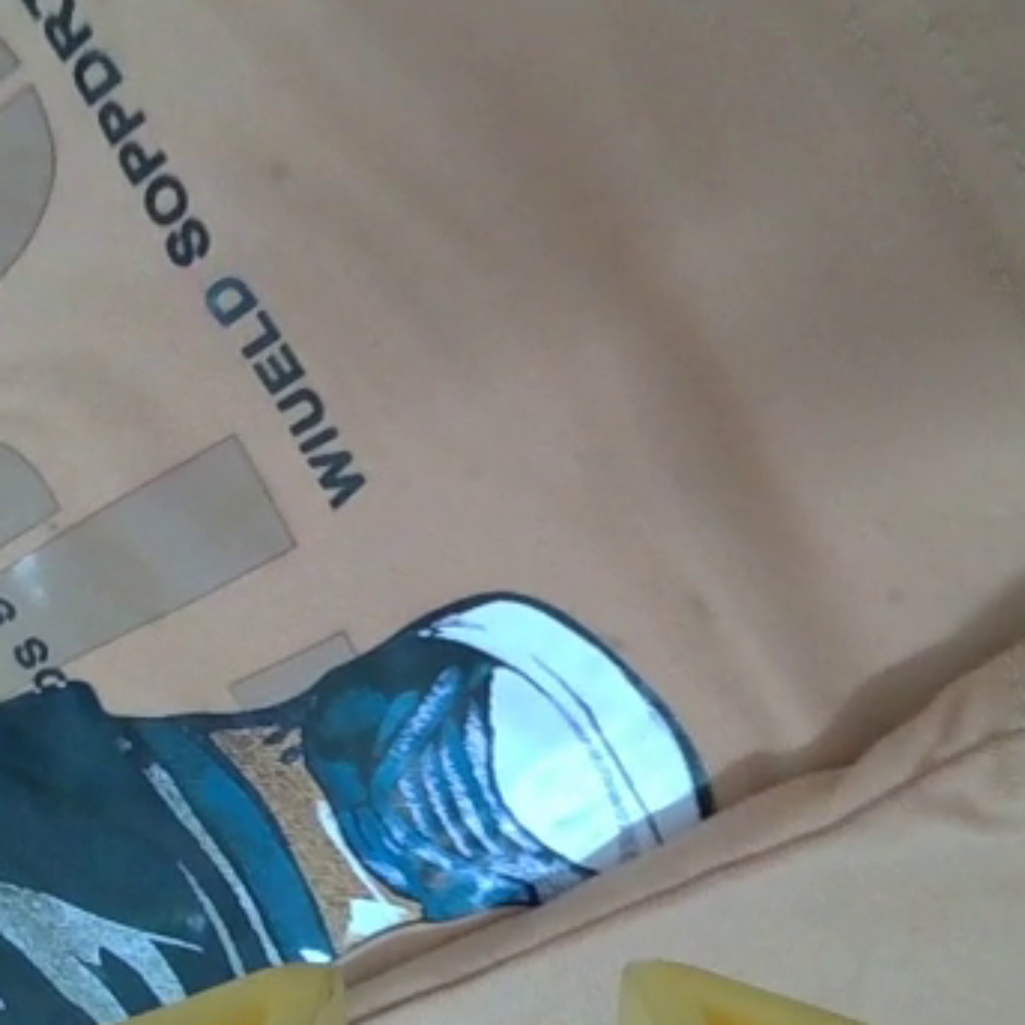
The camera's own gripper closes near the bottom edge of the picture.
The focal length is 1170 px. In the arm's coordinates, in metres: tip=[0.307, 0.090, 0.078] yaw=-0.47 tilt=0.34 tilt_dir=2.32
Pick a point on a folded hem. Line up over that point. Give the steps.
Folded hem: pixel (915, 799)
Where the gripper would land: (636, 692)
Error right in the picture ≈ 0.036 m
Error up in the picture ≈ -0.011 m
Picture right, in the arm's axes = (cos(yaw), sin(yaw)) = (cos(-0.47), sin(-0.47)) = (0.892, -0.453)
Picture up, in the arm's axes = (-sin(yaw), cos(yaw)) = (0.453, 0.892)
Move = error right · picture right + error up · picture up = 0.036 · (0.892, -0.453) + (-0.011) · (0.453, 0.892) = (0.027, -0.026) m
Target = tip + move = (0.307, 0.090) + (0.027, -0.026) = (0.334, 0.064) m
Distance to move = √(0.027² + (-0.026)²) = 0.037 m
Lined up before the move (within 0.02 m)? 0.037 ≥ 0.02, so no
